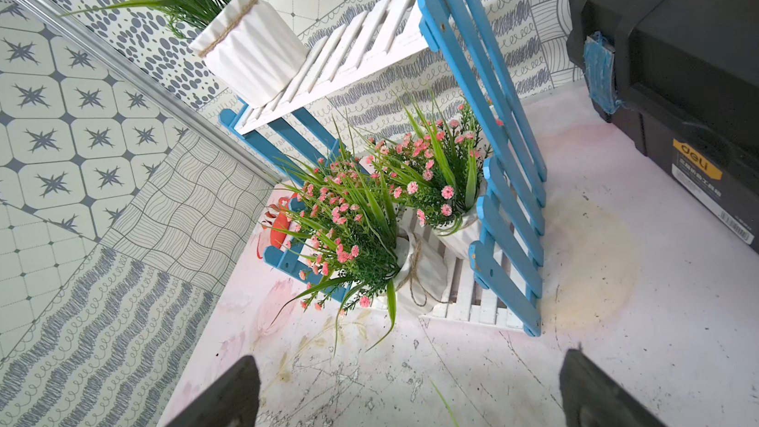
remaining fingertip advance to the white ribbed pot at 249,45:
25.9 cm
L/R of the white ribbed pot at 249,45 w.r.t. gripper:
left
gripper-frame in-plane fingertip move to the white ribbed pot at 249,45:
15.2 cm left / 7.5 cm up
